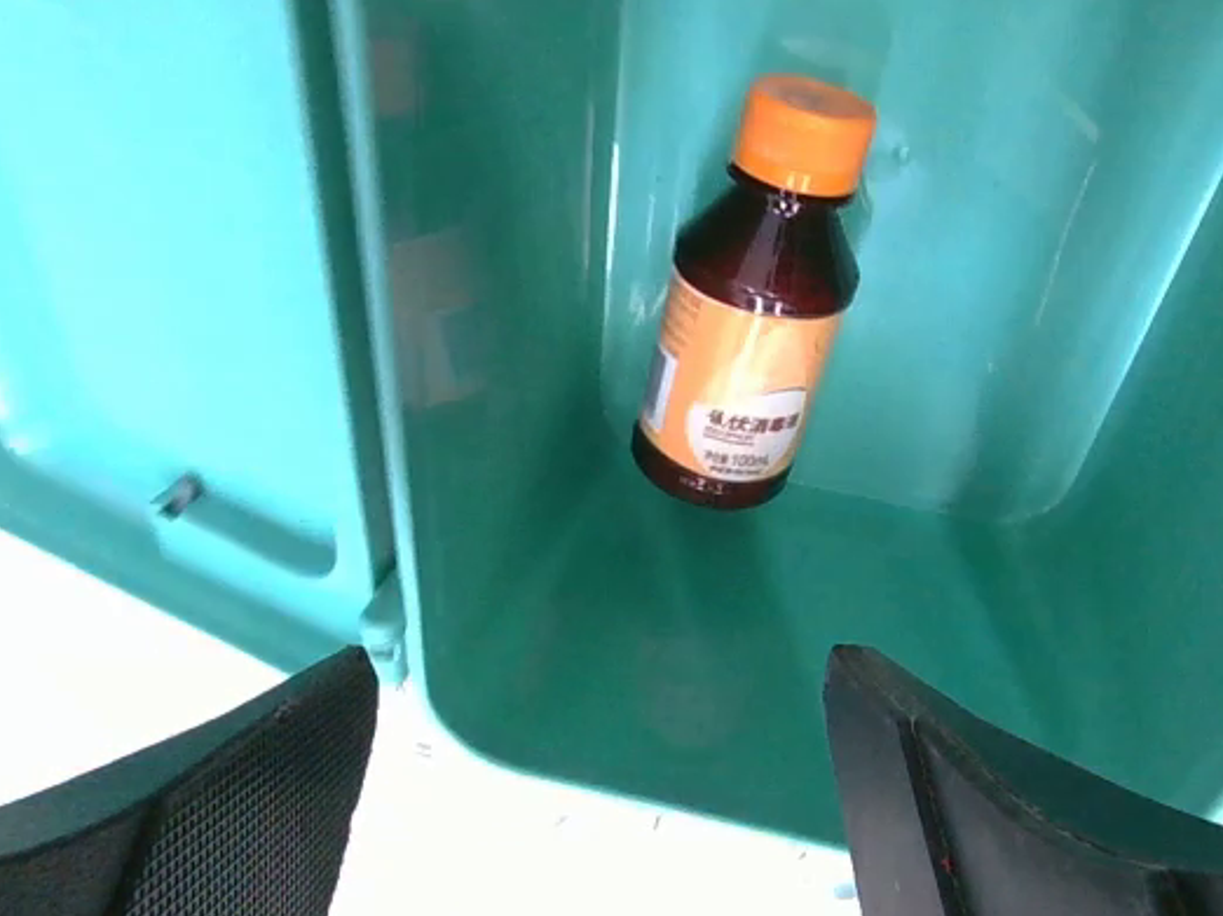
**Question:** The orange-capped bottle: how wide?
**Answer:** roughly 4.0 cm

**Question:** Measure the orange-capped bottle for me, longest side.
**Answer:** roughly 10.1 cm

